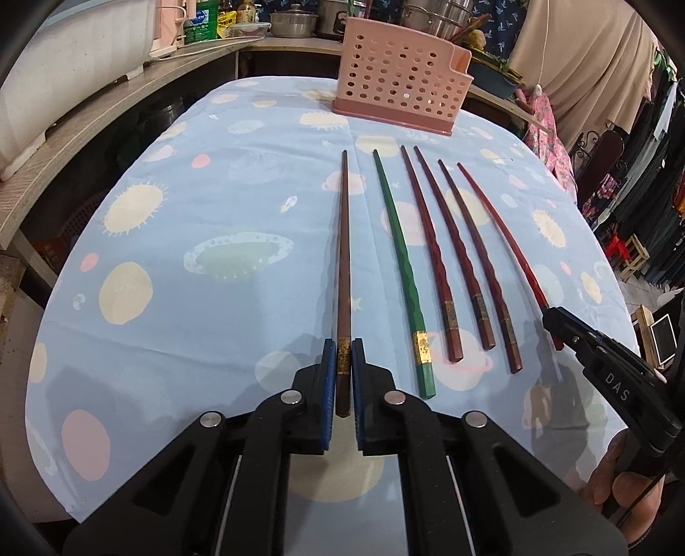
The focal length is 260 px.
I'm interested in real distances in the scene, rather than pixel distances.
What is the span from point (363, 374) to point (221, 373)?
0.08 metres

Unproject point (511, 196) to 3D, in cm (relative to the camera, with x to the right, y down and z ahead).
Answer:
(20.9, -10.0, 26.8)

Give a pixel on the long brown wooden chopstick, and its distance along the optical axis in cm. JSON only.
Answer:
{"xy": [343, 257], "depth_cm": 16.7}

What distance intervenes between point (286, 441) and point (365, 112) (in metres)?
0.37

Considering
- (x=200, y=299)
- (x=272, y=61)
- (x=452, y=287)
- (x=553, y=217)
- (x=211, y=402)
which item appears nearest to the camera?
(x=211, y=402)

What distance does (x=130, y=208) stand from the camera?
0.554 feet

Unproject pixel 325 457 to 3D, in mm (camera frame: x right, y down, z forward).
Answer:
(-9, 88, 107)

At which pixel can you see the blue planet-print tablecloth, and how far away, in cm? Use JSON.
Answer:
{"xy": [205, 205], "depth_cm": 18.2}

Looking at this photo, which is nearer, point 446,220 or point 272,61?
point 446,220

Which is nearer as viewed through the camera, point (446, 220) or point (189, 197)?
point (189, 197)

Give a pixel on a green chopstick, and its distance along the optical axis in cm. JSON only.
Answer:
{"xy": [407, 275], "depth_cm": 17.2}

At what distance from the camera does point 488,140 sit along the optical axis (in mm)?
372

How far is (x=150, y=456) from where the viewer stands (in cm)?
8.5

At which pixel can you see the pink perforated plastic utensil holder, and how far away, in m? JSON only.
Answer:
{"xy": [400, 77], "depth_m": 0.263}

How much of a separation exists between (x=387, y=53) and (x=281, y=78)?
10.41 inches

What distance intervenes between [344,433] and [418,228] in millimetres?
157

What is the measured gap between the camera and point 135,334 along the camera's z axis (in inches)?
4.72

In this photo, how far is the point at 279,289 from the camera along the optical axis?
154 mm

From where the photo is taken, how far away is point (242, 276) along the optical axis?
0.507ft

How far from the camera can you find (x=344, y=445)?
0.368ft

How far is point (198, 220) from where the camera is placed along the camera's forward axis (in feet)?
0.57
